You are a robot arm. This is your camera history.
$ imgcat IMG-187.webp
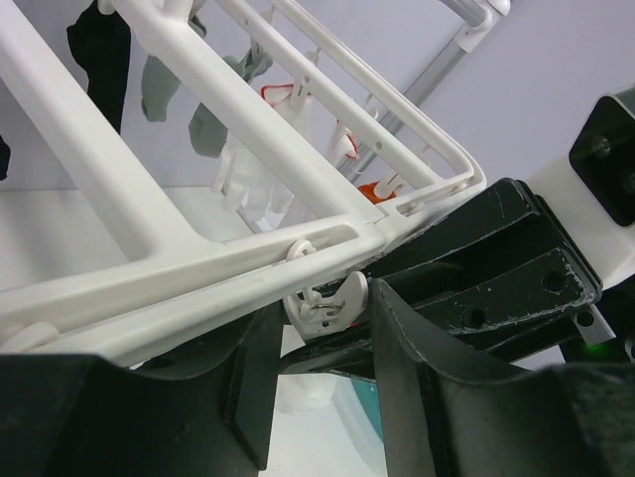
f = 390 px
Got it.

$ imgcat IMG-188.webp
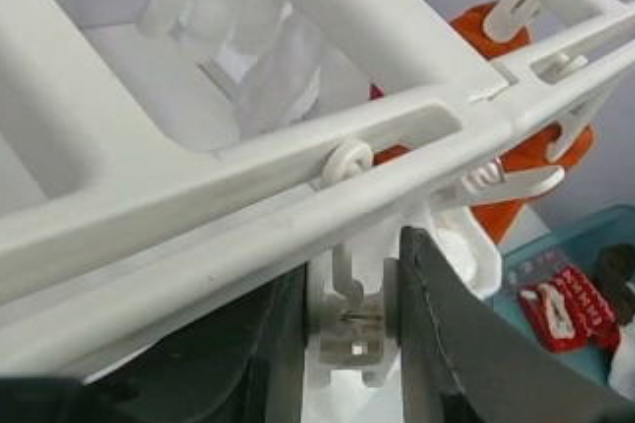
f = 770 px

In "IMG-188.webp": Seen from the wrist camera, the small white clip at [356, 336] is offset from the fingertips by 0.1 centimeters right.
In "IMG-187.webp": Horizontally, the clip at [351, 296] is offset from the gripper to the right.
